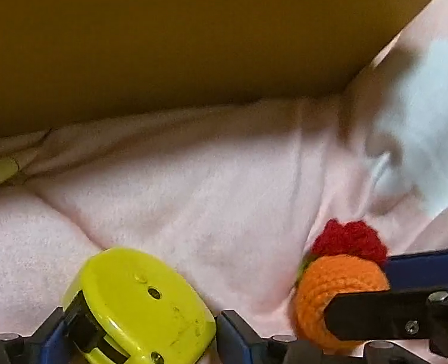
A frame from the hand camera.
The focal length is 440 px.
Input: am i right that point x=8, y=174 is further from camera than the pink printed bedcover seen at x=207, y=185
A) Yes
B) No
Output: B)
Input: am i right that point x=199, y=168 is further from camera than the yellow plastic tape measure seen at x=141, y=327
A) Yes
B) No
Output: A)
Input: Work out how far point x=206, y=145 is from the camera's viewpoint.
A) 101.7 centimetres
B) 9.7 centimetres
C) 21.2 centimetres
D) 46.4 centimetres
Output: C)
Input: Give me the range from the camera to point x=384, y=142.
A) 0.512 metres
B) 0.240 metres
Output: B)
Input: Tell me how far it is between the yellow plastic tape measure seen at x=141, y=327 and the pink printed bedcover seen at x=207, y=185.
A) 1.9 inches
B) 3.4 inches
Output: B)
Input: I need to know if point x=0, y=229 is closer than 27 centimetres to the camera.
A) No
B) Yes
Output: B)
